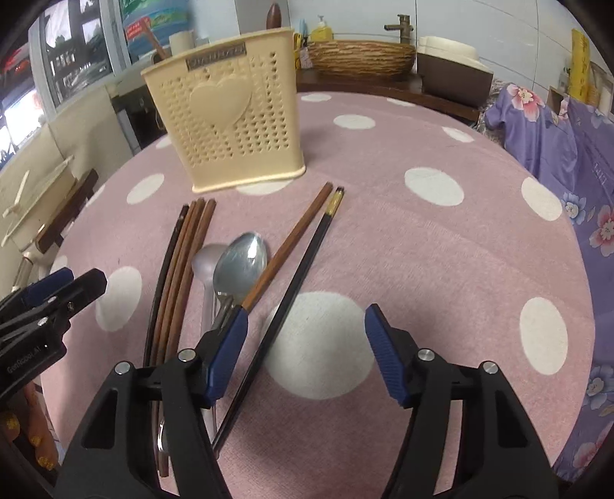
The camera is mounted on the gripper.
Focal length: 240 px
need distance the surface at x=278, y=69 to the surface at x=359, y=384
23.3 centimeters.
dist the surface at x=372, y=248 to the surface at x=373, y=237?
1.1 centimeters.
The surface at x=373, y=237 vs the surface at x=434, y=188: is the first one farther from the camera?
No.
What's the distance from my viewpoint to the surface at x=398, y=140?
28.9 centimeters.
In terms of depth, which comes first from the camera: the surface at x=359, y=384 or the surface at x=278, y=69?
The surface at x=359, y=384.
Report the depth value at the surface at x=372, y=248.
17.3 centimeters.
